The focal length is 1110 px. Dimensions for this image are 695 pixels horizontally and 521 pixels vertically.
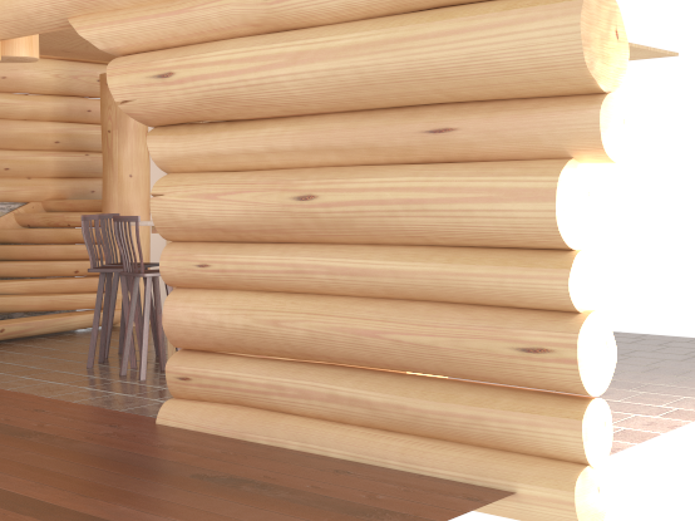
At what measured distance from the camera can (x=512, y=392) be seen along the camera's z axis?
583cm

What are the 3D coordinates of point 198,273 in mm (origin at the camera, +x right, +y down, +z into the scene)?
(-946, 81, 7057)

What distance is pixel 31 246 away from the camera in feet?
40.8

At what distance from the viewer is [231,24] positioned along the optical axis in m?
6.87

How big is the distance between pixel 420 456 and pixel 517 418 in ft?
1.97

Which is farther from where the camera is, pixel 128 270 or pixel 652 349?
pixel 652 349

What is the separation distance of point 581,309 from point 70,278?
26.4 ft

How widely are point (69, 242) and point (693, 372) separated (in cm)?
697

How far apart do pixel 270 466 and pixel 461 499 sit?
1.14 meters

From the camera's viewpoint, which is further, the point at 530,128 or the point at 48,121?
the point at 48,121

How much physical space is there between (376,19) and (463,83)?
74 cm

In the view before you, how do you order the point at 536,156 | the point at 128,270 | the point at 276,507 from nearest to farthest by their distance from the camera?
the point at 276,507 → the point at 536,156 → the point at 128,270

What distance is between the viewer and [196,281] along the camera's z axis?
7.12 metres

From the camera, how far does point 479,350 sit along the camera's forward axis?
5776 mm

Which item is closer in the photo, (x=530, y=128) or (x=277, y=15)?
(x=530, y=128)

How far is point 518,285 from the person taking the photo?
566 cm

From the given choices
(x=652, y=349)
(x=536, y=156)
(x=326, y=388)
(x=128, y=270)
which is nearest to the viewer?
(x=536, y=156)

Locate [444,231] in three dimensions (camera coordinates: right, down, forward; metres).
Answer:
(0.51, -0.15, 5.92)

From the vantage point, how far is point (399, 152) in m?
6.20

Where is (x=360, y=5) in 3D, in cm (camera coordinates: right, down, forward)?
(8, -144, 623)

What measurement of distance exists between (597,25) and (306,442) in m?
2.80

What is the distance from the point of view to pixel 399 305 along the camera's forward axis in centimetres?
619

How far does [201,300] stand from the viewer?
7068mm
